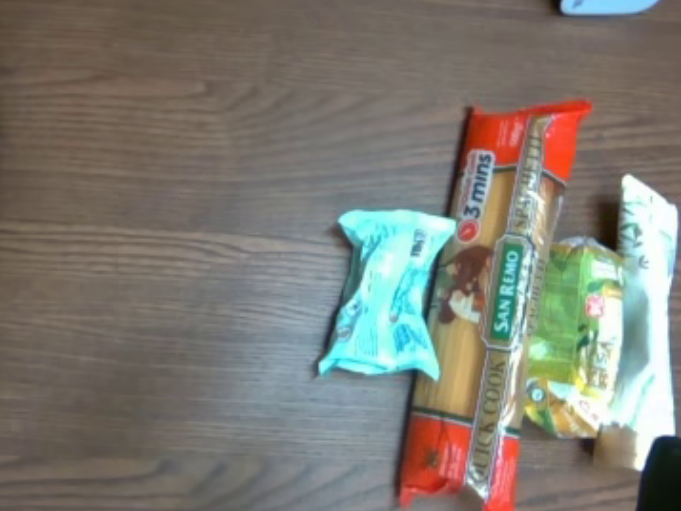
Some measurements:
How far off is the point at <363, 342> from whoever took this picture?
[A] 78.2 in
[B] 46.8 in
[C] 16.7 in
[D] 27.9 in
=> C
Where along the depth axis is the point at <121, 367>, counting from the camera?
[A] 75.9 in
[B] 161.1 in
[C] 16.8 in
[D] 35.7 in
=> C
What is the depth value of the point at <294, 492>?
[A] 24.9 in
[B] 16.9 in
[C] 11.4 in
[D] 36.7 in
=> B
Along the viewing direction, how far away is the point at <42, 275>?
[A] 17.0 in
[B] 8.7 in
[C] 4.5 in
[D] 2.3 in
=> A
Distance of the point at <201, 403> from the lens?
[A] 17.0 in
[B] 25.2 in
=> A
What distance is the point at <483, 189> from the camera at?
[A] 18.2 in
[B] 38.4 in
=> A
